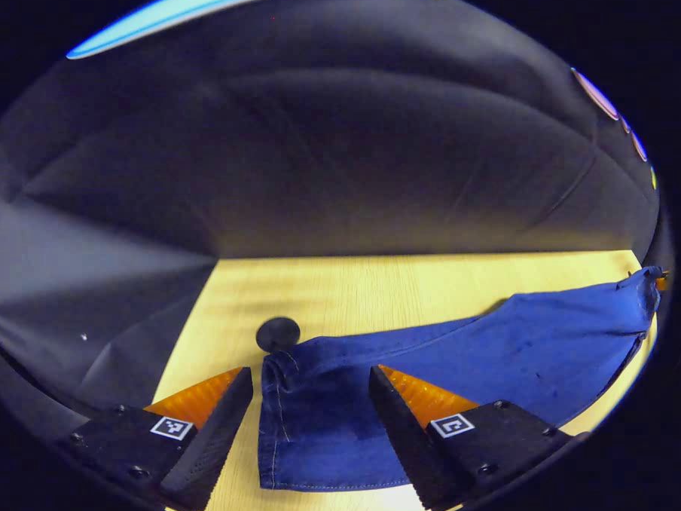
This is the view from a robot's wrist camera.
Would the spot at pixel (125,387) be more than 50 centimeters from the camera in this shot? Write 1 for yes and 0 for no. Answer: 0
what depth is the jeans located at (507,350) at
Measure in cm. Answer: I'd say 21.4 centimeters.
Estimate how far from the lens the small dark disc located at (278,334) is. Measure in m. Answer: Depth: 0.254 meters.
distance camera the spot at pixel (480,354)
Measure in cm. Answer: I'd say 21.6 centimeters.
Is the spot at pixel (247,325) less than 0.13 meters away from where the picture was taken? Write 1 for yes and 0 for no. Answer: 0
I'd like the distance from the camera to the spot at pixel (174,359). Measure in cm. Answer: Approximately 22.8 centimeters.
